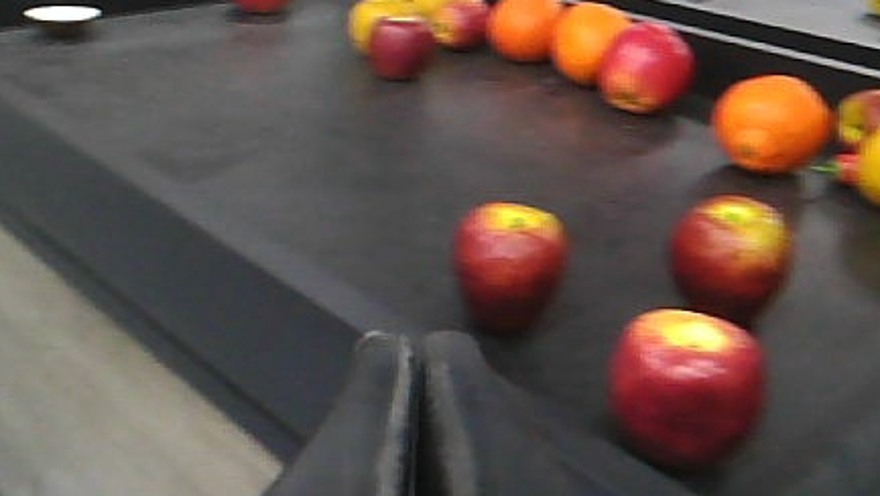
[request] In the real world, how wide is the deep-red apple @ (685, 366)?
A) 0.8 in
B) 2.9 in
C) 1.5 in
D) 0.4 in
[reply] B
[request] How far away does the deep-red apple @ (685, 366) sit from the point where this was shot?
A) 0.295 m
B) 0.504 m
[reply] B
